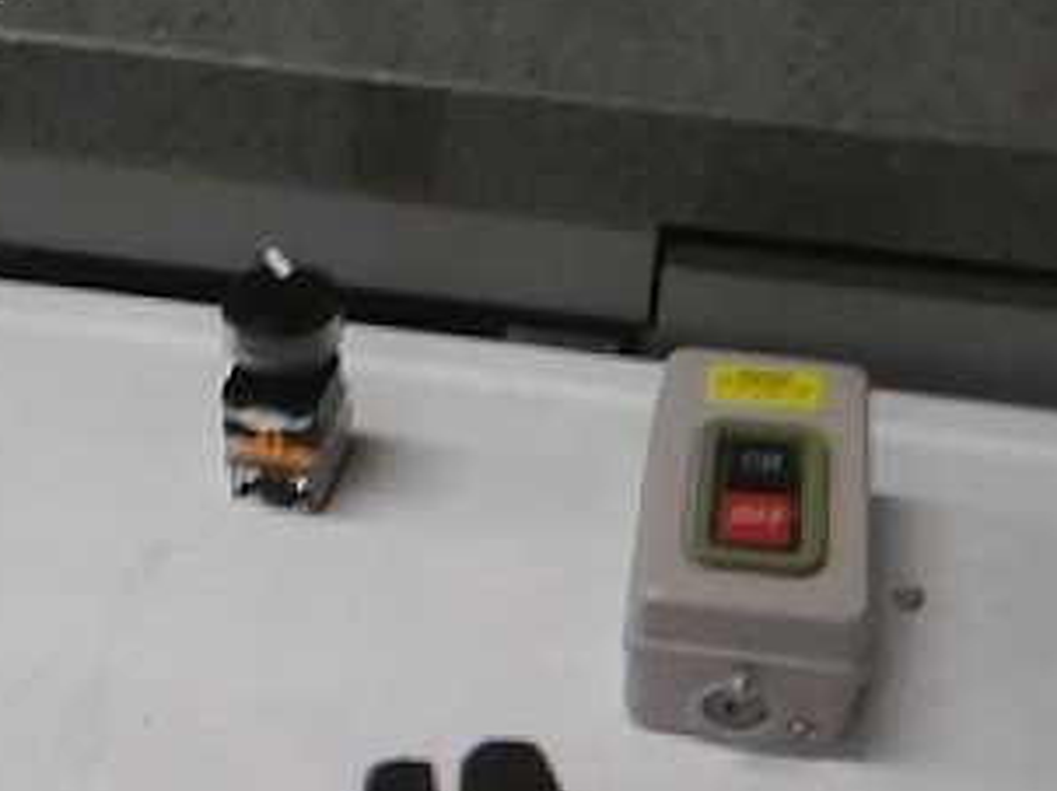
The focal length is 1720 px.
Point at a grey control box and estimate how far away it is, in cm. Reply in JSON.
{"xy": [750, 561], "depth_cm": 41.9}
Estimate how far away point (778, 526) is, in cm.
42.7
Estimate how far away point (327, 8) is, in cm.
54.8
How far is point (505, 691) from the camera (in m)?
0.456
